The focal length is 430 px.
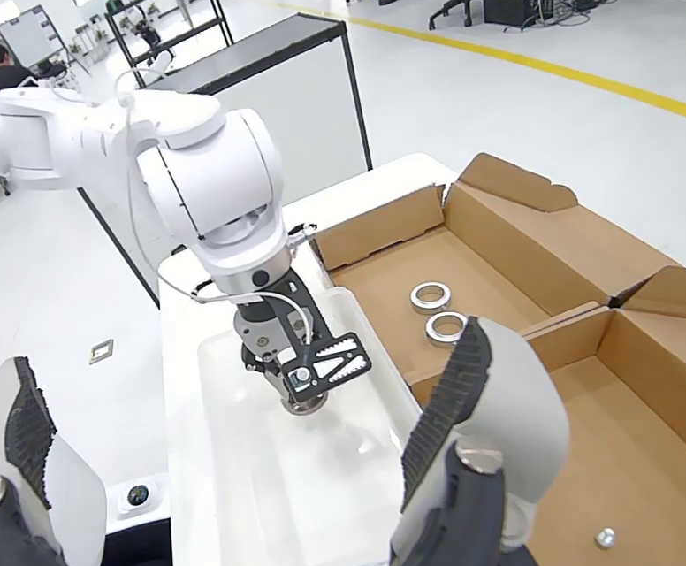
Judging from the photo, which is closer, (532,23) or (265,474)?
(265,474)

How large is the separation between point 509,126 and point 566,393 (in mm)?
2211

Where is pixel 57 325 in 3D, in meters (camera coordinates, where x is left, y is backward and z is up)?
(1.520, -2.003, -0.212)

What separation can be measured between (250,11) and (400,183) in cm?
557.0

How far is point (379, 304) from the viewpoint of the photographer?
0.62 metres

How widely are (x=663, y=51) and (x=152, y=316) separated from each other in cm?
304.2

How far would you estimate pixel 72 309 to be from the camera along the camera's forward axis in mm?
2072

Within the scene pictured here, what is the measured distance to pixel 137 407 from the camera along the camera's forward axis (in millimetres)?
1434

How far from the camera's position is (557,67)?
2796 millimetres

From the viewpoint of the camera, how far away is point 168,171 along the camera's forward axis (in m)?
0.30

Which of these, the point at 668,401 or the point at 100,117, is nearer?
the point at 100,117

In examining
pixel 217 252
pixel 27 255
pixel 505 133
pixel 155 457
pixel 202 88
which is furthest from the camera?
pixel 27 255

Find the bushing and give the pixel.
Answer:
(303,408)

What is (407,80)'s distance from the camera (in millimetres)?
3266

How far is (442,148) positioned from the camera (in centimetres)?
241.2

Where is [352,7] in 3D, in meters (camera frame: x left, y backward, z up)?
(-0.071, -5.394, 3.223)

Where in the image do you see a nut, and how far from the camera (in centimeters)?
[605,537], 35.2 centimeters

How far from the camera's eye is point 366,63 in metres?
3.83

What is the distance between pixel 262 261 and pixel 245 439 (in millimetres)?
261
